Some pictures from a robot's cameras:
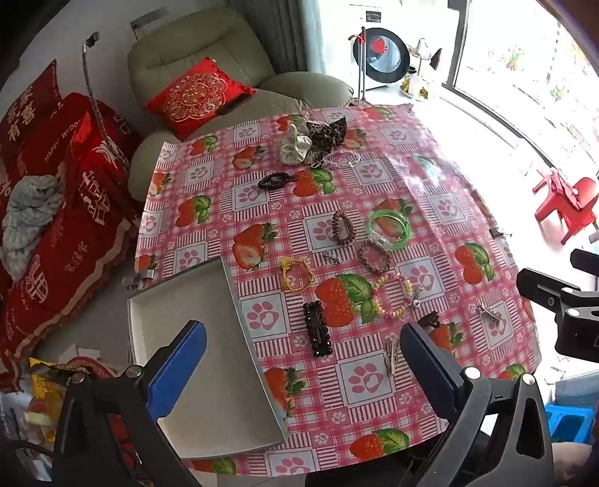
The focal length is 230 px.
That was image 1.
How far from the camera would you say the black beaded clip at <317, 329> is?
About 314mm.

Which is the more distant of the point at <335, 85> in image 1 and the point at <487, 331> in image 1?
Looks like the point at <335, 85> in image 1.

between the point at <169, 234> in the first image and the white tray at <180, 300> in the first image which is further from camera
Probably the point at <169, 234> in the first image.

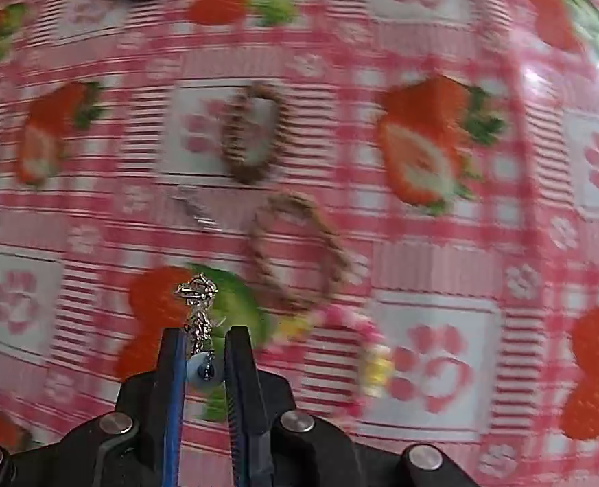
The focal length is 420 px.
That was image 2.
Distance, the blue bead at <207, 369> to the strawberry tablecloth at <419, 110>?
About 189mm.

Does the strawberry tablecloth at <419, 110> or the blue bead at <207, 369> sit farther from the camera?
The farther one is the strawberry tablecloth.

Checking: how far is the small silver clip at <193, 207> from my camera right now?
I'd estimate 234mm.

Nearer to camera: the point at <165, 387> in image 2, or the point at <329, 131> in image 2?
The nearer one is the point at <165, 387> in image 2.

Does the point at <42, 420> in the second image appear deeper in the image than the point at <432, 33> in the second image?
no

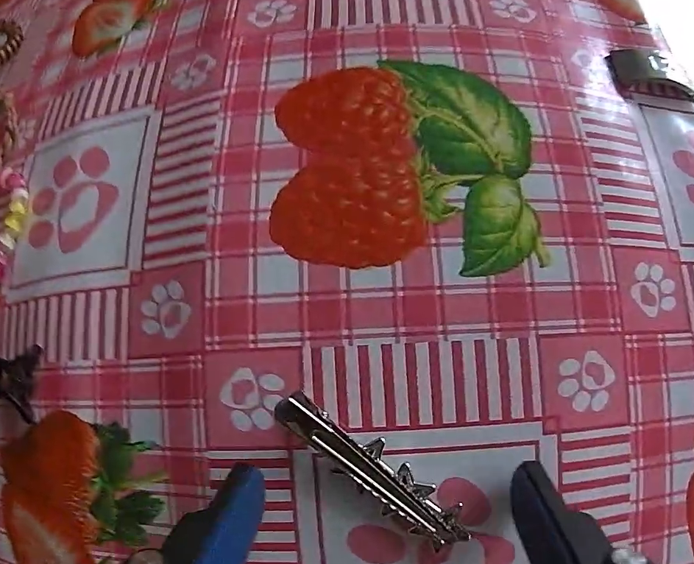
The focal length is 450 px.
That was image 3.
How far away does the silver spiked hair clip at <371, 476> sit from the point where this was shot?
Close to 114mm.

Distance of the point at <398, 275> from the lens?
132mm from the camera.

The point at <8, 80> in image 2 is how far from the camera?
Estimated at 276mm.

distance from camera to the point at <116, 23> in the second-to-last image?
274mm.

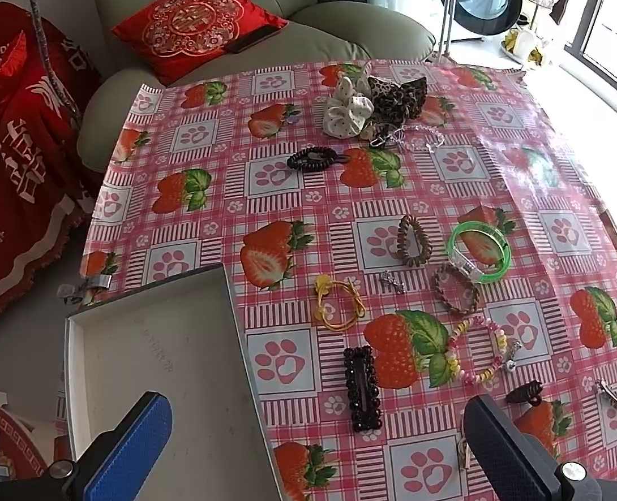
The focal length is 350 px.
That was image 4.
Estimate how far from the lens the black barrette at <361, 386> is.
The depth is 300mm.

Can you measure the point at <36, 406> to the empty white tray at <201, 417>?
Looks like 1010mm.

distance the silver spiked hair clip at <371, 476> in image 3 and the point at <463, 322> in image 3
roughly 50mm

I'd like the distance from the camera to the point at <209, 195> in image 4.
I'd say 448mm.

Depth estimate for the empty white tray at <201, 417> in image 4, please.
The depth is 297mm.

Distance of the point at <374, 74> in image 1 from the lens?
About 1335mm.

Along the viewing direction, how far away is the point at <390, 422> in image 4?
The camera is 287mm from the point at <390, 422> in image 4.

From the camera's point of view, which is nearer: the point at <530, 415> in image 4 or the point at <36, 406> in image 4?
The point at <530, 415> in image 4, it seems.

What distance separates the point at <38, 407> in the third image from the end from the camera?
Looks like 214mm.

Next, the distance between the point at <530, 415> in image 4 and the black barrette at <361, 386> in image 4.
They're about 182mm apart.

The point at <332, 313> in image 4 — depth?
Estimated at 349mm.

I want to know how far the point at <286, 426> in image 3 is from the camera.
Depth: 122mm.

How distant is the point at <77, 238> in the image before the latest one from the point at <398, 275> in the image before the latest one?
It's about 118mm.

